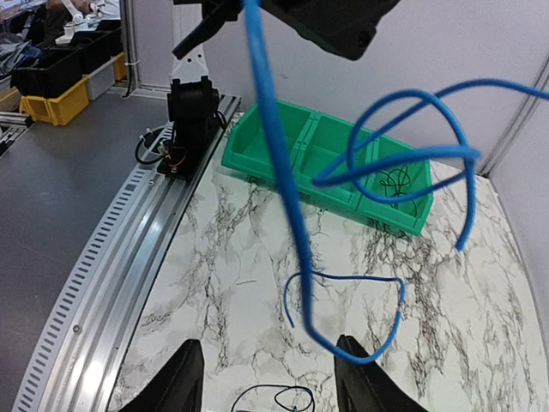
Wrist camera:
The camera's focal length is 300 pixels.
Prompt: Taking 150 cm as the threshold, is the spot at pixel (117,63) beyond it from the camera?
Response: no

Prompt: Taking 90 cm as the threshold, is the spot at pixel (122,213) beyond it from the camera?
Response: no

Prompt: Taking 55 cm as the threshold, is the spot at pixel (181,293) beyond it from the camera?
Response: no

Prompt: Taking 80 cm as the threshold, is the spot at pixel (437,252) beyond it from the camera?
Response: no

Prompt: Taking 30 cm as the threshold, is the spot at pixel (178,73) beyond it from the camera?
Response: yes

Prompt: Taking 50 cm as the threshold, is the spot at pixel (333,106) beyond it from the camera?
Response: yes

